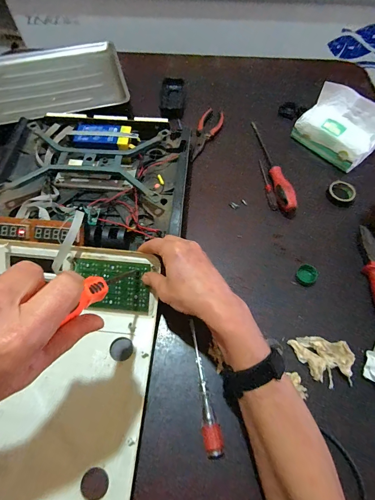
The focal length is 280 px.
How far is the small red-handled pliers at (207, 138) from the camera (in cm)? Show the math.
Opposite edges: (221, 111), (191, 161)
True span parallel to the image plane: about 12.3 cm
Span in pixels = sqrt((221 - 191)^2 + (161 - 111)^2) = 58 px
Distance = focal length * true span / span in pixels = 280 * 12.3 / 58 = 59.4 cm
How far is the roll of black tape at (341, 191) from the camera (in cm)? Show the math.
Opposite edges: (326, 193), (356, 193)
True span parallel to the image plane: about 5.4 cm
Span in pixels = 356 - 326 = 30 px
Distance = focal length * true span / span in pixels = 280 * 5.4 / 30 = 50.4 cm
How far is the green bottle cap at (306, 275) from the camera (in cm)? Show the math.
Opposite edges: (295, 275), (318, 275)
True span parallel to the image plane: about 3.7 cm
Span in pixels = 318 - 295 = 23 px
Distance = focal length * true span / span in pixels = 280 * 3.7 / 23 = 45.0 cm
